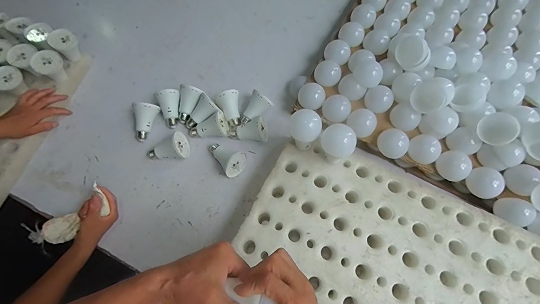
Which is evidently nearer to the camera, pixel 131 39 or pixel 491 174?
pixel 491 174

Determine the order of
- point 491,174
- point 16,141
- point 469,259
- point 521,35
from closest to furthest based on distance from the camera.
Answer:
point 469,259 → point 491,174 → point 16,141 → point 521,35

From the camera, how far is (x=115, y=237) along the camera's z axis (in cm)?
59.5

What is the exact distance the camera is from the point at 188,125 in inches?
26.73

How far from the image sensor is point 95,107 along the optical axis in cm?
70.8

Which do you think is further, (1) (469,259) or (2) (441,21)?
(2) (441,21)

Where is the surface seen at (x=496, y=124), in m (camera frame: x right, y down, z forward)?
(0.465, -0.057, 0.557)

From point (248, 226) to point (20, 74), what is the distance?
2.133 ft

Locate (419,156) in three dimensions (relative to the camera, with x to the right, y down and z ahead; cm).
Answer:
(32.6, 1.1, 59.2)

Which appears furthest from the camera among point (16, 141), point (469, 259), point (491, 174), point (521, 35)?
point (521, 35)

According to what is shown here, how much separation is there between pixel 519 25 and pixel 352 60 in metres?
0.454

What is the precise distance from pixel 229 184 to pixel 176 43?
0.458 metres

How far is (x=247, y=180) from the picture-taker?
0.642 m

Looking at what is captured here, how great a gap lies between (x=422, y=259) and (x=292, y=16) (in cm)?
72.1

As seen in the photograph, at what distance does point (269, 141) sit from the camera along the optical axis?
0.683 meters

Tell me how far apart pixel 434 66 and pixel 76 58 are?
2.943ft

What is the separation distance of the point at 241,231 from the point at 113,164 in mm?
372

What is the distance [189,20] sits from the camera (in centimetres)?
83.0

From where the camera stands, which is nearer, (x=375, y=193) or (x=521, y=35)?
(x=375, y=193)

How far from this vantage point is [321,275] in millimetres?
500

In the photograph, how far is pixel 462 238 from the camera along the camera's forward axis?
52.1 centimetres

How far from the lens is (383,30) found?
0.706 metres

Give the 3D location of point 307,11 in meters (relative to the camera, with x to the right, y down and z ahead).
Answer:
(0.115, -0.431, 0.833)
